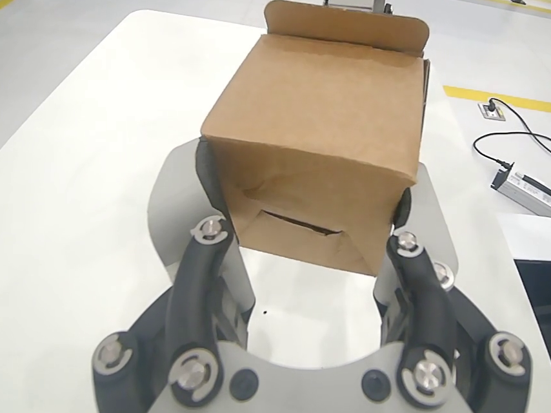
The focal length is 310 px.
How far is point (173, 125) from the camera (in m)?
0.40
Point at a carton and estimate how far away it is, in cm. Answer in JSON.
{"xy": [319, 106], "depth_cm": 11.7}
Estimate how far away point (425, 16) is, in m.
2.28
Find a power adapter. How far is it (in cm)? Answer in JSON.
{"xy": [533, 189], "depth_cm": 116.4}
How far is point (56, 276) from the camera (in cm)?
26.0
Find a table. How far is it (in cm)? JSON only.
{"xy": [49, 209], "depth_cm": 29.8}
